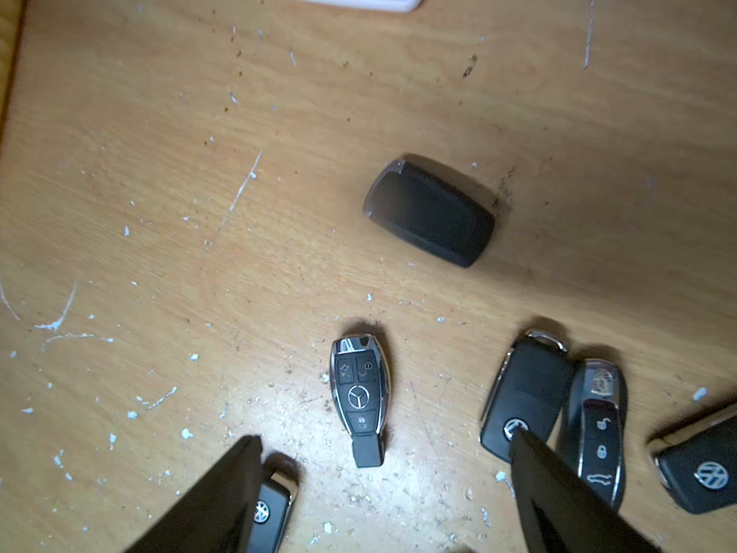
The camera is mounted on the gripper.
Prompt: How much distance separates the camera from the black car key at pixel (531, 386)? In cm, please. Digits only.
Response: 16.4

Prompt: Length of the black car key at pixel (531, 386) (longest side)? In cm, please. Digits only.
Response: 6.7

